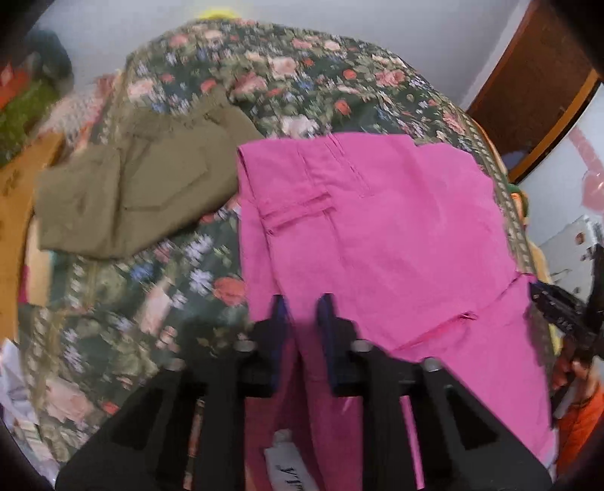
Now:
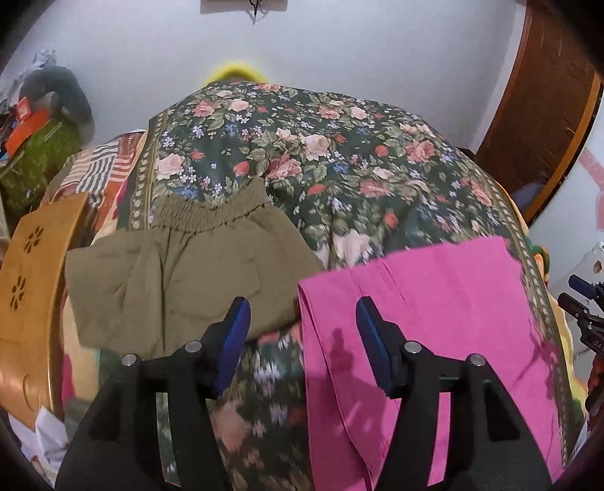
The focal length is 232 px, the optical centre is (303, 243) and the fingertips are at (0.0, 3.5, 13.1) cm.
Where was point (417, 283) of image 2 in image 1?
[367, 159]
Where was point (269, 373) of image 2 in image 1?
[201, 245]
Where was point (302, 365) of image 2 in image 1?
[235, 231]
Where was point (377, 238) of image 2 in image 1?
[324, 118]
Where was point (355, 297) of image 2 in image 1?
[297, 165]
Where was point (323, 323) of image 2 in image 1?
[261, 184]
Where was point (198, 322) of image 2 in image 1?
[147, 213]
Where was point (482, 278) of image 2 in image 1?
[447, 181]
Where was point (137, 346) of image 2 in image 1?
[88, 243]
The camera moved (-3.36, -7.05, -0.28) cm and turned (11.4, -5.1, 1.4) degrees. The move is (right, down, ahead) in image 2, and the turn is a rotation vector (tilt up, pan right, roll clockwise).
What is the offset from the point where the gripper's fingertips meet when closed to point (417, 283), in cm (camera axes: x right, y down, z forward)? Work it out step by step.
Same point in image 1: (367, 159)
Lens distortion: too large to triangulate
Depth by eye ≈ 18.7 cm
Right of the camera ≈ 10.2 cm
Down from the camera ≈ 3.6 cm
From the fingertips = (right, down, depth) - fingertips = (10.2, 3.6, 18.7) - (0.0, 3.5, 13.1) = (10.2, 0.1, 5.6) cm
Between the fingers? no
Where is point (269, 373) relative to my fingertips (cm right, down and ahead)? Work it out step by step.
Same point in image 1: (201, 245)
Lens distortion: too large to triangulate
Depth by eye ≈ 16.8 cm
Right of the camera ≈ -2.8 cm
Down from the camera ≈ 10.7 cm
From the fingertips = (right, down, depth) - fingertips = (-2.8, 10.7, 16.8) - (0.0, 3.5, 13.1) = (-2.8, 7.2, 3.7) cm
Between the fingers? no
